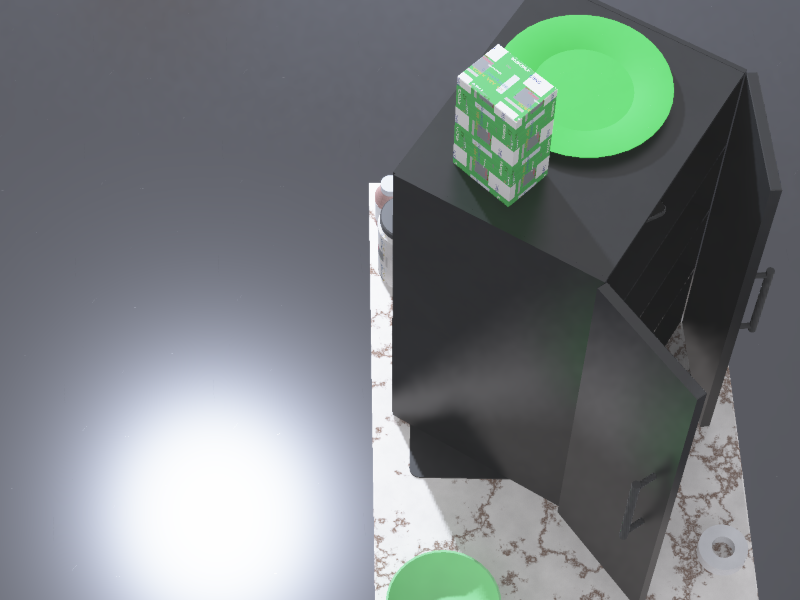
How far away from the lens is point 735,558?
2.60 meters

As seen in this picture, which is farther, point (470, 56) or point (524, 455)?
point (470, 56)

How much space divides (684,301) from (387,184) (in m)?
0.47

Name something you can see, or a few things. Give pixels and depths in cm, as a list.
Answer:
- plate [598,82]: 229.3 cm

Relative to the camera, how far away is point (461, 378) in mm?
2523

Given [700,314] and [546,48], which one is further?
[700,314]

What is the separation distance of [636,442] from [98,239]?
1.83 metres

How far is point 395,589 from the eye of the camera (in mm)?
2554

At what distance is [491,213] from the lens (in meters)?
2.20

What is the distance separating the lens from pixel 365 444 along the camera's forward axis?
3.60m

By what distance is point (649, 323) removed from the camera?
2.63m

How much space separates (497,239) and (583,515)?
52.7 cm

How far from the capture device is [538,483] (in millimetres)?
2635

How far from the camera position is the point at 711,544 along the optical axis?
2607 millimetres

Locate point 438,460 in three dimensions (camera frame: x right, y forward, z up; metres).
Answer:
(0.055, 2.690, -0.228)

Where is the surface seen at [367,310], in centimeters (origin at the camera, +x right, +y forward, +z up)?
(-6.5, 376.2, -2.1)

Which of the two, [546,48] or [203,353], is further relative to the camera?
[203,353]

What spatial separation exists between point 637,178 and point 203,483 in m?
1.56
